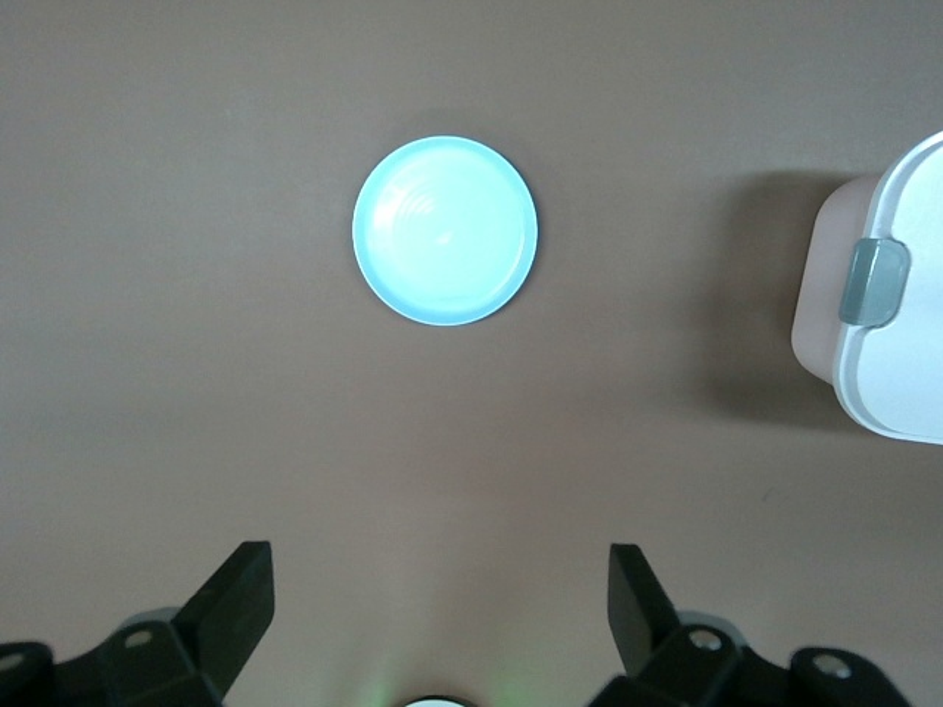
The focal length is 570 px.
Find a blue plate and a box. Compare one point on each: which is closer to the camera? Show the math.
Blue plate: at (445, 231), depth: about 58.1 cm
Box: at (892, 295), depth: about 42.1 cm
Comparison: 42.1 < 58.1
Closer to the camera: box
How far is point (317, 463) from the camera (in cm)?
64.8
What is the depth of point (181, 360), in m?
0.632
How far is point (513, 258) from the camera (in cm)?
58.0
